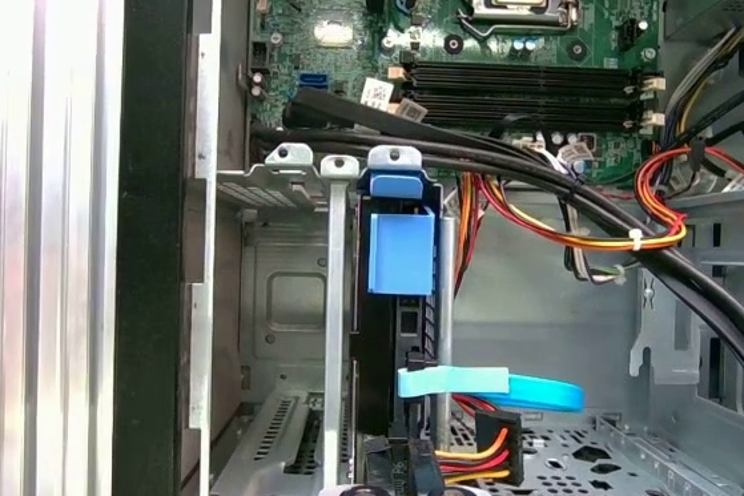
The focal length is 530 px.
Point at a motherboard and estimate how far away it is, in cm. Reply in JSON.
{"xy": [487, 23], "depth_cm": 31.3}
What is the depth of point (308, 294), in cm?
32.4
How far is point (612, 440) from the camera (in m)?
0.29
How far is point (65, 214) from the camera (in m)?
0.32
